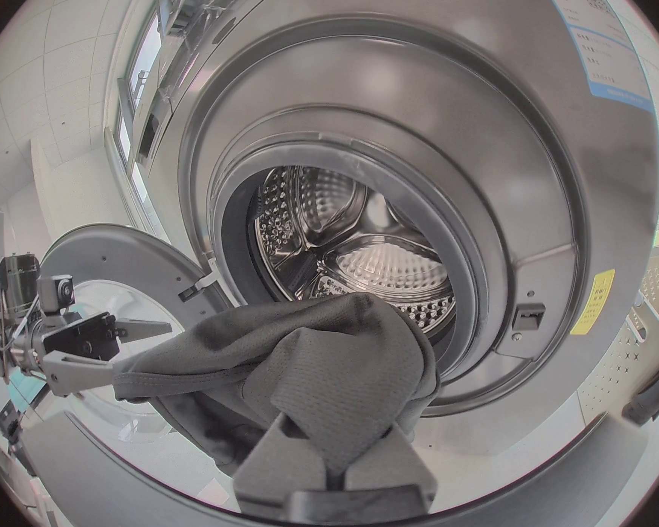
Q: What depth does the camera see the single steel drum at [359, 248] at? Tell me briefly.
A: The single steel drum at [359, 248] appears at a camera distance of 51 centimetres.
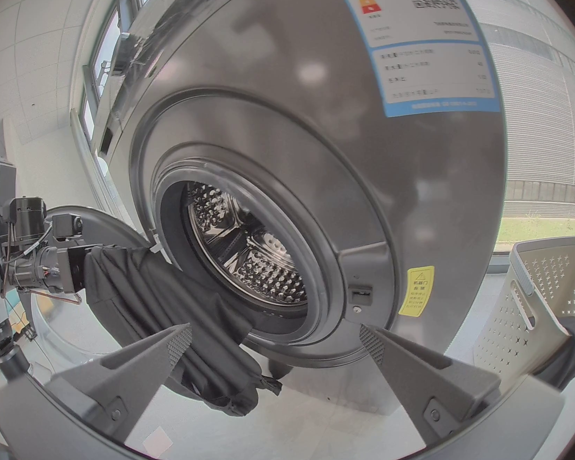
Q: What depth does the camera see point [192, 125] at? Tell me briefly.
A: Point [192, 125] appears at a camera distance of 14 centimetres.
